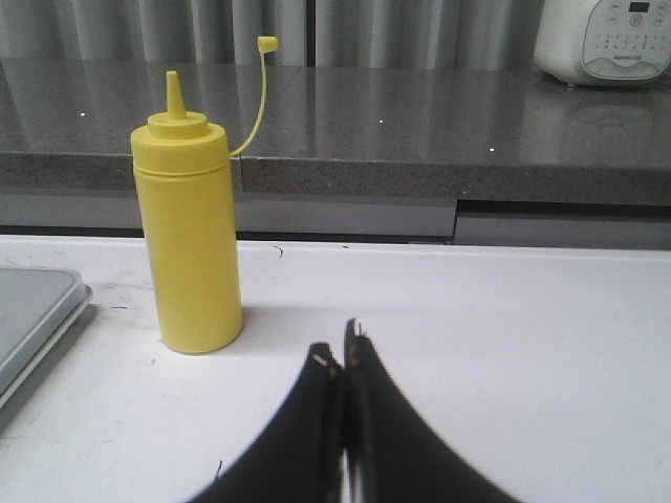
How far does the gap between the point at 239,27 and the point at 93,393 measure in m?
0.878

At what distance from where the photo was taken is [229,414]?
1.107 ft

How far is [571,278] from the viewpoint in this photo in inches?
19.60

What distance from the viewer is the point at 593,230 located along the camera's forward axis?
21.54 inches

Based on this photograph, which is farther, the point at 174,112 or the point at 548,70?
the point at 548,70

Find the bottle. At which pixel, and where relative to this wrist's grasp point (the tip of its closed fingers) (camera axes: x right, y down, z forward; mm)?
[189,241], offset (-98, -30, 227)

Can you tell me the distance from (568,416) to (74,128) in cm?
58.0

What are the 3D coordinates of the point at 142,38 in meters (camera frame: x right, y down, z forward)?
(-0.391, -0.413, 1.069)

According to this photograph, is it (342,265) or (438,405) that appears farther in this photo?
(342,265)

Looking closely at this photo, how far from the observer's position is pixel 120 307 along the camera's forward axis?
445mm

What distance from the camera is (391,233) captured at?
56.3 centimetres

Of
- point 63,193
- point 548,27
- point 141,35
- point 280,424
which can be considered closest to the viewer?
point 280,424

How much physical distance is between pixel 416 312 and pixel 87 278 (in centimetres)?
30.6

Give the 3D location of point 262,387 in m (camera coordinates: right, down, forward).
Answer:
(-0.048, 0.103, 0.360)

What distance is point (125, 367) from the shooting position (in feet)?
1.235

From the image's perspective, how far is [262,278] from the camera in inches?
19.36

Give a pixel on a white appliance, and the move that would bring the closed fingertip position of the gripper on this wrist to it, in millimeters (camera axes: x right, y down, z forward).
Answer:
(603, 37), offset (422, -349, 701)

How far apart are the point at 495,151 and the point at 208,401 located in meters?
0.384

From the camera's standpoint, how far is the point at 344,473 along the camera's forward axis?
10.9cm
